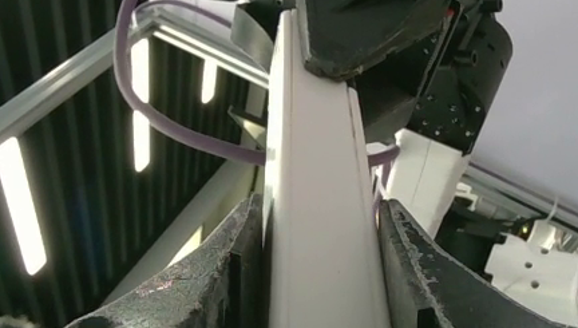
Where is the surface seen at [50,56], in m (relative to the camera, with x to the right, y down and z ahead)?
(-1.047, -0.476, 2.620)

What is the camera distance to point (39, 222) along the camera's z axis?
10.478ft

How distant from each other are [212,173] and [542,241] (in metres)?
4.28

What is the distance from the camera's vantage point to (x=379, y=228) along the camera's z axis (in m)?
0.13

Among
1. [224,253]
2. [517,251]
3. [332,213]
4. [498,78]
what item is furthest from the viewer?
[517,251]

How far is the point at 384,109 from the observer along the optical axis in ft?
0.80

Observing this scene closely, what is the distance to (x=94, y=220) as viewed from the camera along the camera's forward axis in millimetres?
3693

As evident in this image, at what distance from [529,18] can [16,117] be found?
759mm

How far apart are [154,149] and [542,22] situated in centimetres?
353.2

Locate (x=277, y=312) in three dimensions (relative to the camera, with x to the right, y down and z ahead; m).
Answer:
(-0.002, 0.027, 0.109)

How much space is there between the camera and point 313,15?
0.663ft

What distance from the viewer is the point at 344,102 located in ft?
0.57

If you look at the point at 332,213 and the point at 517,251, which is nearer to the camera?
the point at 332,213

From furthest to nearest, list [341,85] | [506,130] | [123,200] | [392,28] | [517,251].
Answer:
1. [123,200]
2. [506,130]
3. [517,251]
4. [392,28]
5. [341,85]

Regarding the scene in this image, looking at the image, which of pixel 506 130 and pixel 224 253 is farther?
pixel 506 130

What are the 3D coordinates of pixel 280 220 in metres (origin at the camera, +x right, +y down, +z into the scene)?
(-0.002, 0.012, 0.129)

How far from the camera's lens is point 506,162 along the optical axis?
0.82 meters

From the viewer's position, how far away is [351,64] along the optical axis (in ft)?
0.60

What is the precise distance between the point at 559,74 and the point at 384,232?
66.2 centimetres

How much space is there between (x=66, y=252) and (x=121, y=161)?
61.3 cm

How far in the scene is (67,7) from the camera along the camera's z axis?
259.2cm

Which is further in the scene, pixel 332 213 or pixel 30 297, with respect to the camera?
pixel 30 297

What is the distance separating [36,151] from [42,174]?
0.15 meters
